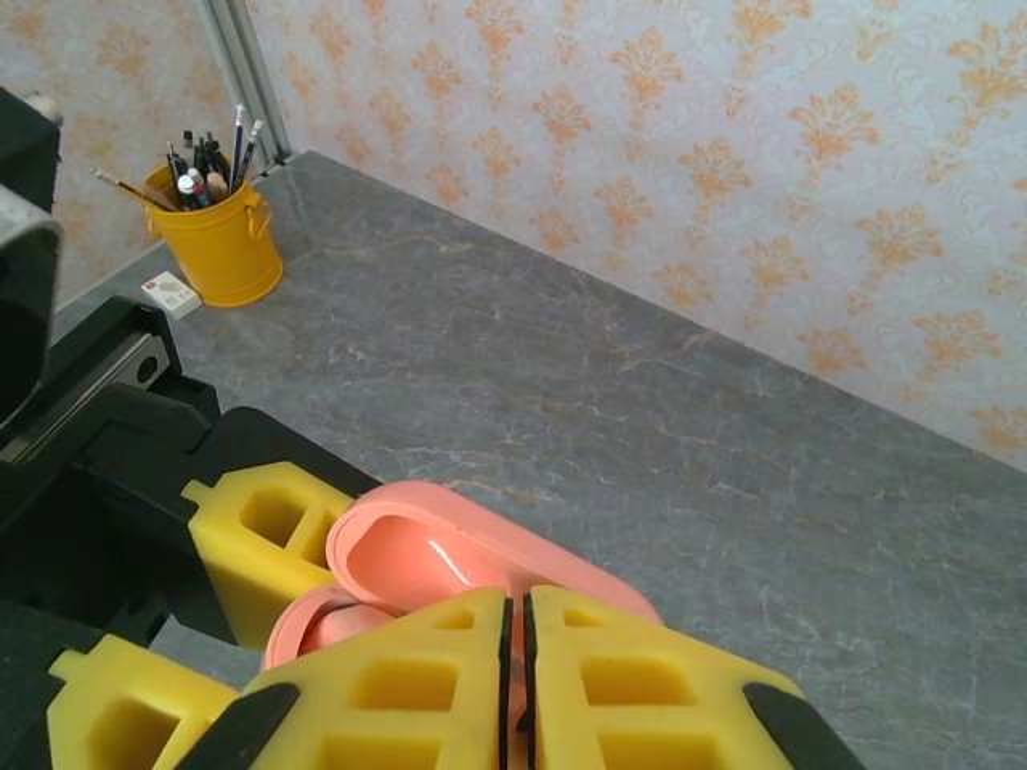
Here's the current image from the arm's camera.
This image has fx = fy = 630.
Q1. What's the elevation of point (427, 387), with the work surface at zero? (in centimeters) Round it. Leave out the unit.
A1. 0

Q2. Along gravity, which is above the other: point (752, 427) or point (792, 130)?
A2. point (792, 130)

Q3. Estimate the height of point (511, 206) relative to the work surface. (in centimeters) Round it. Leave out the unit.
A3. 4

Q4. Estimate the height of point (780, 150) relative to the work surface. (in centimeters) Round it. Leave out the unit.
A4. 19

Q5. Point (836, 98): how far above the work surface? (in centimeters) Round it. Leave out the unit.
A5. 24

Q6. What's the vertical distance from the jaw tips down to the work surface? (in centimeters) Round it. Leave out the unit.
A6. 35

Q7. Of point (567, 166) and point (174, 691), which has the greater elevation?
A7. point (174, 691)

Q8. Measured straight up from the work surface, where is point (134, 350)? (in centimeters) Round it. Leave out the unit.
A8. 35

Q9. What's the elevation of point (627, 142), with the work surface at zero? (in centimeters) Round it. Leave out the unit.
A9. 16

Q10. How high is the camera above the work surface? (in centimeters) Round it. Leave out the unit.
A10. 45

